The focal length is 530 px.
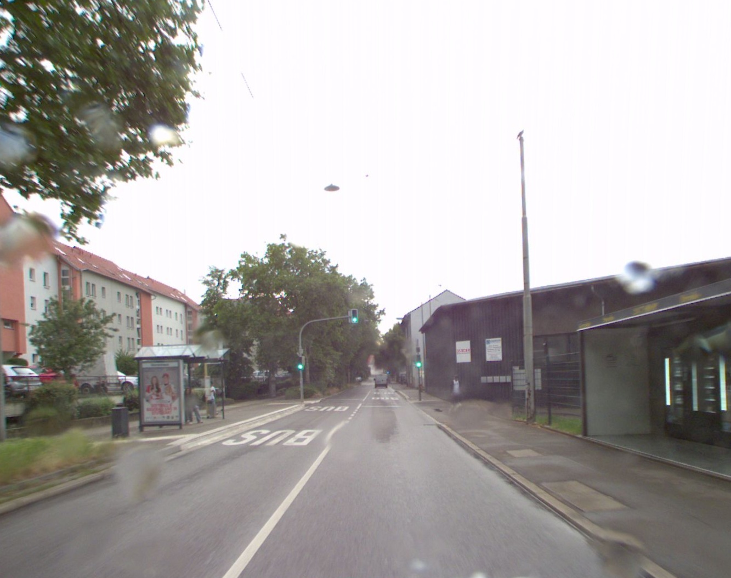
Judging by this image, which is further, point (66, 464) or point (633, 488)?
point (66, 464)

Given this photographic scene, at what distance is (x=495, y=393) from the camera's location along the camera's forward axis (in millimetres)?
28667

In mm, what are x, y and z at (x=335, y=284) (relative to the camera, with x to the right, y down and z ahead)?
(-2406, -214, 43882)

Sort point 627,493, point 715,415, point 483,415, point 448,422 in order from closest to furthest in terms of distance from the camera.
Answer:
point 627,493 → point 715,415 → point 448,422 → point 483,415

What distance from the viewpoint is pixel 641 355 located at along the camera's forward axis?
458 inches

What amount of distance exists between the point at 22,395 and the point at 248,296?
26565 mm

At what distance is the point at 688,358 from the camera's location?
10.1 meters

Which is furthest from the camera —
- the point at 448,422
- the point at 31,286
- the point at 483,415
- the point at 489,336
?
the point at 31,286

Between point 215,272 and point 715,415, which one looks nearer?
point 715,415

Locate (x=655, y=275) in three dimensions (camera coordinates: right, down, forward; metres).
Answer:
(12.62, -0.49, 23.48)

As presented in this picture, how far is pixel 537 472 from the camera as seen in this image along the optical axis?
7.87 metres

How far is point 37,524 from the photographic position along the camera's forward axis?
563 centimetres

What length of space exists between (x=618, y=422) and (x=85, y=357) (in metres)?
19.6

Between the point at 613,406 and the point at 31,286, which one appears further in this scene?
the point at 31,286

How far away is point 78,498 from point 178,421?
9.90 meters

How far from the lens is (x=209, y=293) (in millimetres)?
50248

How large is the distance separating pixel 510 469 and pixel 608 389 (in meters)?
4.52

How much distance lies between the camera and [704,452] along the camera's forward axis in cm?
848

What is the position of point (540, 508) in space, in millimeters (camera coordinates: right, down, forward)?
(2057, 2538, 5906)

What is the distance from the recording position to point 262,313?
44829 mm

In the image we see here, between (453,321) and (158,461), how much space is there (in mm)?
23240

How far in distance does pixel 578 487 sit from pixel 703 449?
3.47 meters

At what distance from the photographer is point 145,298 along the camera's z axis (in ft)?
235
